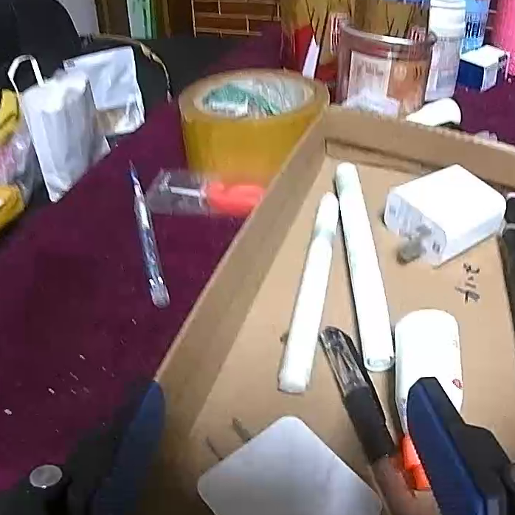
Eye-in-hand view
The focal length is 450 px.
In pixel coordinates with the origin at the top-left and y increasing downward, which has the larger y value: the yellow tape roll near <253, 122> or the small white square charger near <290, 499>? the small white square charger
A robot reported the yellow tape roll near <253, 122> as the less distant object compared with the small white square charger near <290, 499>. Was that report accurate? no
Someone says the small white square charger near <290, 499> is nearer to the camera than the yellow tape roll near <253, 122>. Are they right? yes
